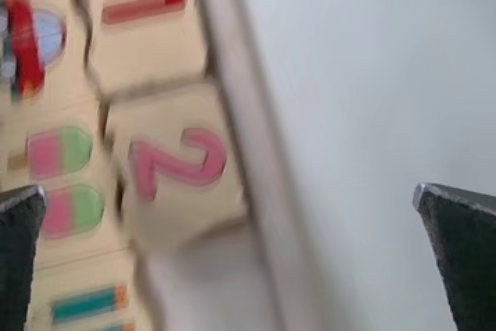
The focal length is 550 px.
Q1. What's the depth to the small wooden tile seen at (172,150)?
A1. approximately 12.9cm

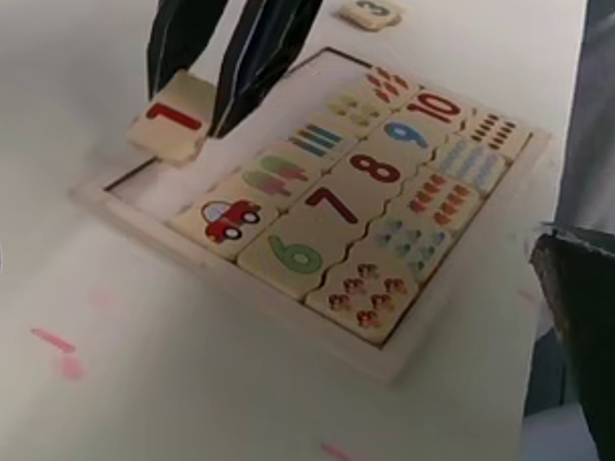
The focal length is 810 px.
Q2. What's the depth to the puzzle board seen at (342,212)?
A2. approximately 30.9cm

